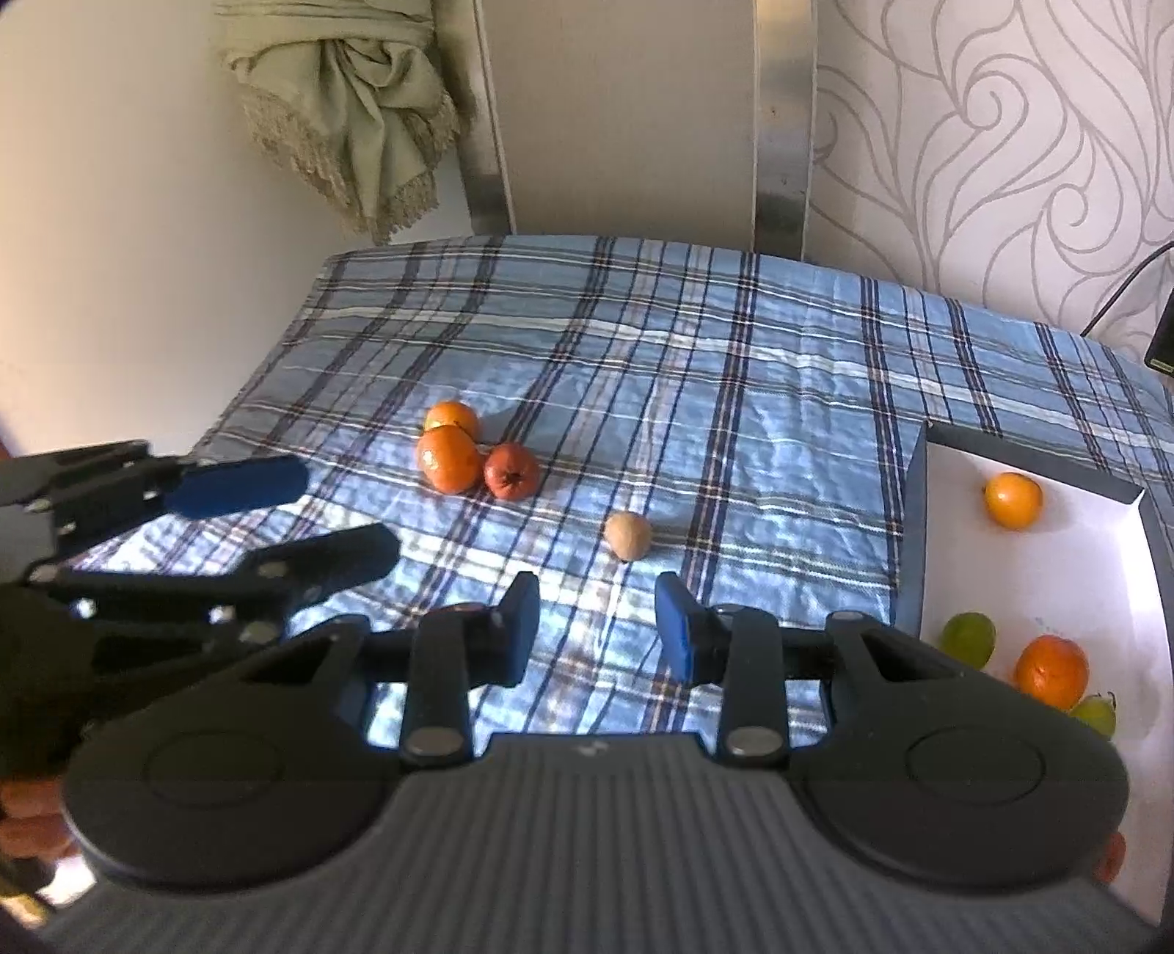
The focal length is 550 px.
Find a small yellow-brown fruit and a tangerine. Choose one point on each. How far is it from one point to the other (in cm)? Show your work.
Small yellow-brown fruit: pixel (625, 531), depth ≈ 25.9 cm
Tangerine: pixel (446, 455), depth ≈ 28.9 cm
Difference across the image ≈ 10.2 cm
Depth difference = 28.9 - 25.9 = 3.0 cm
Distance = √(difference across the image² + depth difference²) = √(10.2² + 3.0²) = 10.6 cm
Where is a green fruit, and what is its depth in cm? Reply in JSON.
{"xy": [968, 637], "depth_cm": 18.5}
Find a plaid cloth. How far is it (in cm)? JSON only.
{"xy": [748, 402], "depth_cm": 34.3}
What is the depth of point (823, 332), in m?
0.40
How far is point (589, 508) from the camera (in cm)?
29.3
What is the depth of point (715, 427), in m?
0.33
